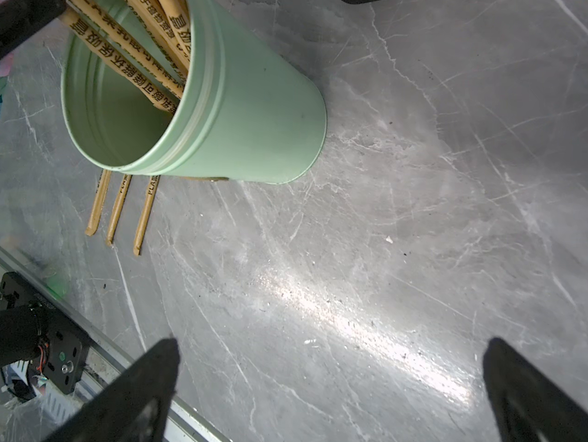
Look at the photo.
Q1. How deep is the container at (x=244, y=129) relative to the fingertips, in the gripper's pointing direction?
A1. About 11.2 cm, forward only.

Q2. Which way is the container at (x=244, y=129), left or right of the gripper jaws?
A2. Left for the container at (x=244, y=129).

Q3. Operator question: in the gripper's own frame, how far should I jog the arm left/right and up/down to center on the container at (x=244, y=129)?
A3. You'd move 4.6 cm to the left and 3.1 cm up.

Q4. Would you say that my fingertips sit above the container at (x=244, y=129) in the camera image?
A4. No.

